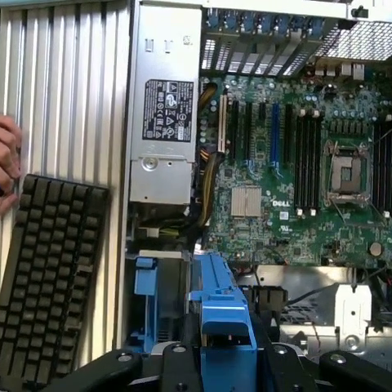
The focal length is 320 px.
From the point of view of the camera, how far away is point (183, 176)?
339mm

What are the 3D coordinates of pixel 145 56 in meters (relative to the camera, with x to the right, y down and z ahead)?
(-0.053, -0.147, 0.340)

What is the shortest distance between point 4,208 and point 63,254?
0.118 meters

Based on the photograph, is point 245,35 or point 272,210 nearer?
point 245,35

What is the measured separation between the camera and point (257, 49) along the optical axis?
1.386ft

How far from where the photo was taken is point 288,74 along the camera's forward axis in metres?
0.492

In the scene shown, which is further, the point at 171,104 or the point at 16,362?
the point at 16,362

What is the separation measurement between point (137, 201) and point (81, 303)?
0.719ft

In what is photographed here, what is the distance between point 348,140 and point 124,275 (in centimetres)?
39.3

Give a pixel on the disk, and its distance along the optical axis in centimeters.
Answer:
(218, 307), 11.5 centimeters

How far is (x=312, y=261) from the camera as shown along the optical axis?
0.492 metres

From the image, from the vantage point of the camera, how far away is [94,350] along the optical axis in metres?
0.486

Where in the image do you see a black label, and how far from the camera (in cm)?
(168, 123), 33.9 cm

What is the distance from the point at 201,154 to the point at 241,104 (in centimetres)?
10.8

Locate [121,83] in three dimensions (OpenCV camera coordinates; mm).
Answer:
(-119, -179, 512)

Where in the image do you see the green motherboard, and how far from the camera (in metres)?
[304, 163], 0.495 metres

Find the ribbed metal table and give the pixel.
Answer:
[99, 98]

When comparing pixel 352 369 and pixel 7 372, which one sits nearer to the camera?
pixel 352 369

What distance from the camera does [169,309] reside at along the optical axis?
457 millimetres

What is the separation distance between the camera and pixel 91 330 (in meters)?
0.487

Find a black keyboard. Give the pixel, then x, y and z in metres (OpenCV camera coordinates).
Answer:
(46, 277), at (-0.214, 0.117, 0.457)

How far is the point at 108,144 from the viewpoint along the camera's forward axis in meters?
0.506
